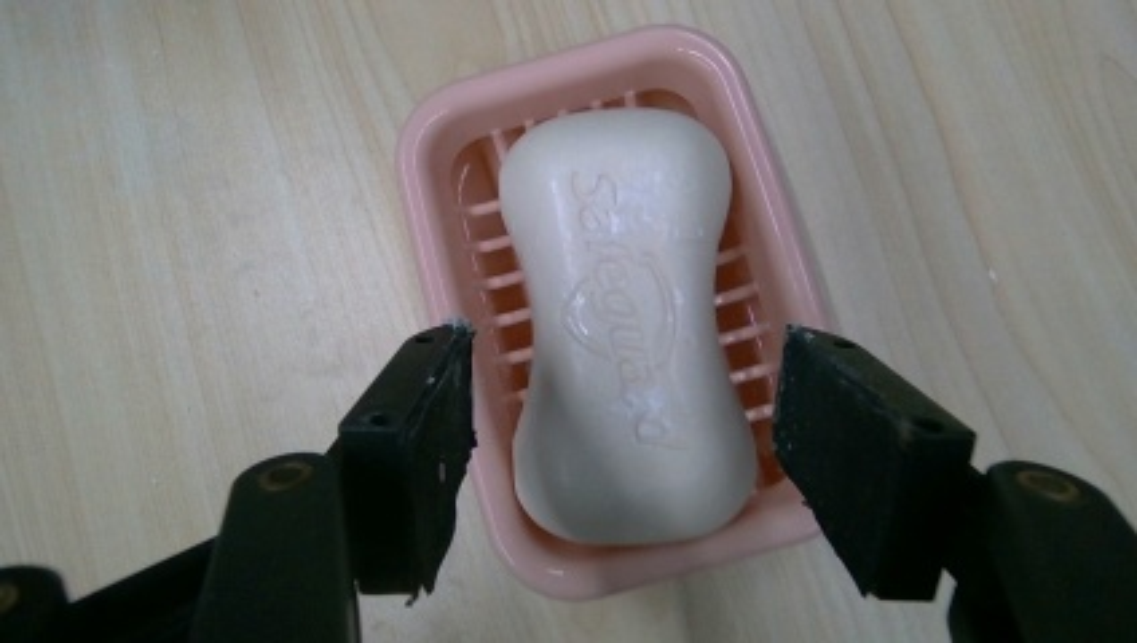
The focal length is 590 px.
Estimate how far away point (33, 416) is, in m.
0.17
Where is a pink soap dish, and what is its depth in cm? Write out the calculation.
Pixel: (661, 68)
Edges: (556, 55), (694, 570)
Size in the image = sqrt((694 - 556)^2 + (570 - 55)^2) = 533 px
Physical size ≈ 11.9 cm
Depth = focal length * physical size / size in the image = 590 * 11.9 / 533 = 13.2 cm
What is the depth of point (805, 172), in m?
0.16
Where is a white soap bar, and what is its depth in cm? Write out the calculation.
Pixel: (634, 443)
Edges: (616, 110), (639, 543)
Size in the image = sqrt((639 - 616)^2 + (543 - 110)^2) = 434 px
Physical size ≈ 8.9 cm
Depth = focal length * physical size / size in the image = 590 * 8.9 / 434 = 12.1 cm
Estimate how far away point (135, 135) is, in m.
0.17
